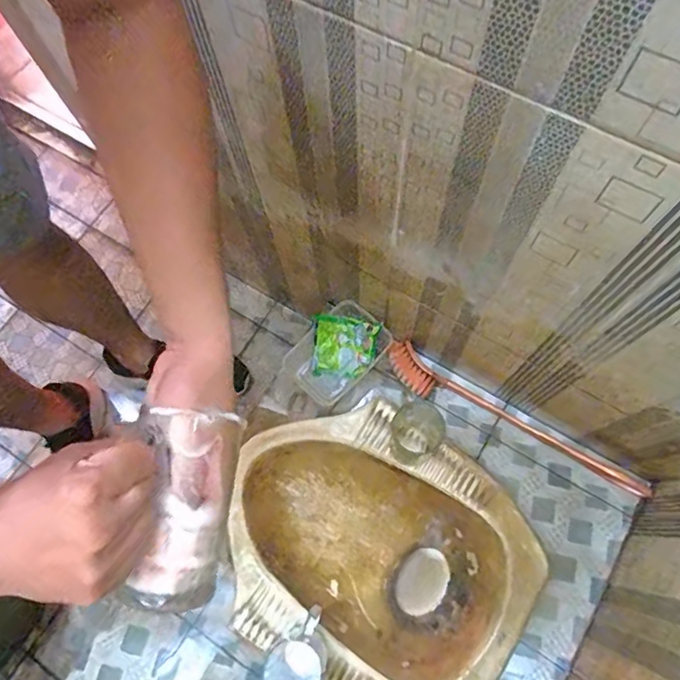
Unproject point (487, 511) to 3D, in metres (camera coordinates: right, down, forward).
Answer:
(0.226, 0.263, 0.794)

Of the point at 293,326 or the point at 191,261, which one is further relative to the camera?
the point at 293,326

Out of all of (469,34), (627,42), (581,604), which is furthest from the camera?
(581,604)

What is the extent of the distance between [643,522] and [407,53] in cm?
74.6

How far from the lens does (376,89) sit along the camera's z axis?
1.452ft

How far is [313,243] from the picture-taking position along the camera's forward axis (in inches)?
31.00

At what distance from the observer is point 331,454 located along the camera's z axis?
85.3cm

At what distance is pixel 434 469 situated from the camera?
81.3 centimetres

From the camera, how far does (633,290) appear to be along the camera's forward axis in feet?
1.572

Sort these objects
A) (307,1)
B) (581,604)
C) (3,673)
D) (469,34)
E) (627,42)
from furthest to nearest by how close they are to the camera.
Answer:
(3,673) → (581,604) → (307,1) → (469,34) → (627,42)

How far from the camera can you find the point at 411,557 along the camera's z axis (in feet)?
3.068

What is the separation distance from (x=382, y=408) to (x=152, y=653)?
50.9 cm

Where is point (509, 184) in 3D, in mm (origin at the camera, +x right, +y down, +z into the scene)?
(145, -133, 446)

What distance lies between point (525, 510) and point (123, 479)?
702mm

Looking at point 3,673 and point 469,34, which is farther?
point 3,673

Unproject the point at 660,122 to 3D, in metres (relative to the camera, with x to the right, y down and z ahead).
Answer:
(0.202, -0.137, 0.328)

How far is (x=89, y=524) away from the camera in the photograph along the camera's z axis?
0.909 ft

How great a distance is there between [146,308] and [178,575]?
914mm

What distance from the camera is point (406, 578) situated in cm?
91.6

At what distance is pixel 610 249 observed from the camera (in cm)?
45.0

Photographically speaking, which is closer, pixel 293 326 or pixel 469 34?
pixel 469 34

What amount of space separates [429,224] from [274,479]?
51.4 cm

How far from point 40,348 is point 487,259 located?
3.329 feet
